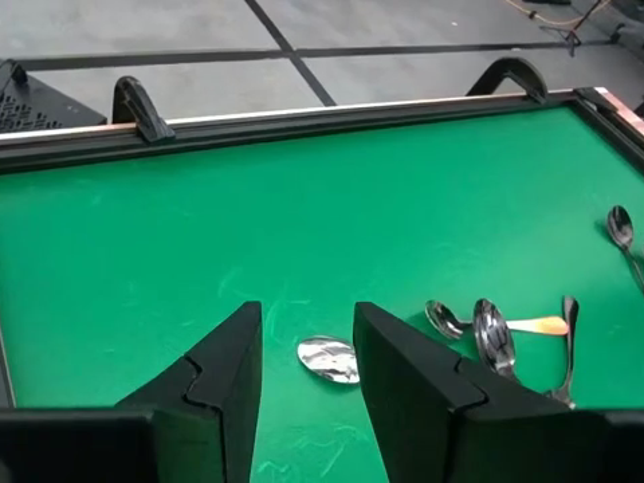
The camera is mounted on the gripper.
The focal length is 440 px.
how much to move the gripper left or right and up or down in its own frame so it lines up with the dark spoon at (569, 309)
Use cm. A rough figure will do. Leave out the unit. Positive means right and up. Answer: (+28, -15)
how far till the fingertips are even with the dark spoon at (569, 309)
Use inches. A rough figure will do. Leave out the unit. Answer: 11
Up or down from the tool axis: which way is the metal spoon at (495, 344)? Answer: down
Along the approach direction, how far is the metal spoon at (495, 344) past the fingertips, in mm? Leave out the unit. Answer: 202
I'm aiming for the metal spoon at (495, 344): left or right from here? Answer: right
